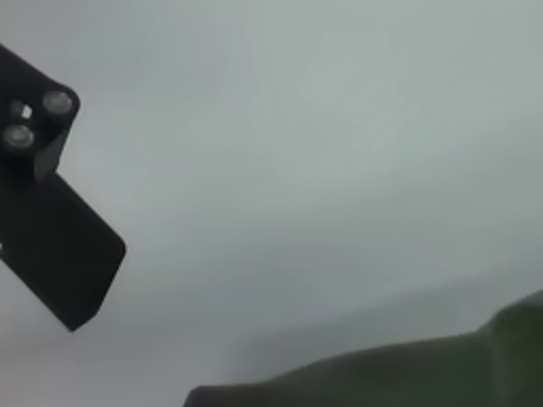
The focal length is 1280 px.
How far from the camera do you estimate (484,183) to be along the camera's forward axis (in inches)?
12.50

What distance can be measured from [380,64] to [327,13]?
0.083 ft

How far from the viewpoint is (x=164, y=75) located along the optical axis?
35.4 centimetres

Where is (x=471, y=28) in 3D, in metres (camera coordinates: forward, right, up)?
(0.350, 0.055, 0.048)

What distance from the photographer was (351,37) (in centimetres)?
35.5

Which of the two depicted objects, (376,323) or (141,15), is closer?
(376,323)

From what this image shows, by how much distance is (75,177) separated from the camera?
0.336 m

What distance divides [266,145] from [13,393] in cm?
8.9

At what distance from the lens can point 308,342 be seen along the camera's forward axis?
297mm

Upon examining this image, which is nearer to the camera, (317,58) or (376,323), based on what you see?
(376,323)

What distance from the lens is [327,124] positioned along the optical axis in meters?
0.336

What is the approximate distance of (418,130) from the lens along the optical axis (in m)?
0.331

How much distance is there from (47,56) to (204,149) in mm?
59

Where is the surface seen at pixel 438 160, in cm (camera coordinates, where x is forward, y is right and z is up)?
(32.4, 4.2, 1.1)

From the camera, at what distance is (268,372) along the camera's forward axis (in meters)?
0.293

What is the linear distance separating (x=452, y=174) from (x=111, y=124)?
0.304ft

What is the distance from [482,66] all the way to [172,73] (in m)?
0.085

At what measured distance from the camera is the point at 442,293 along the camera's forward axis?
0.300m

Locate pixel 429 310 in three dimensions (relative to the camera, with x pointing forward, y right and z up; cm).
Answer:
(29.8, 3.7, -2.5)

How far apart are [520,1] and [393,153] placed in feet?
0.212
